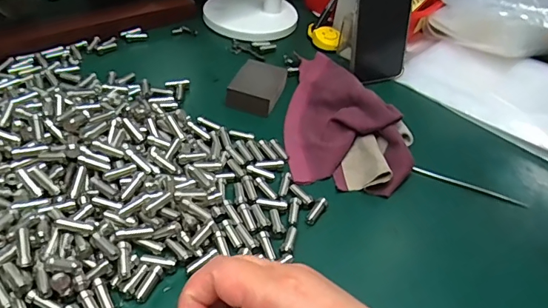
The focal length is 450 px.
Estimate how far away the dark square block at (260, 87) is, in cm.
51.7
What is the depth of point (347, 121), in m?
0.470
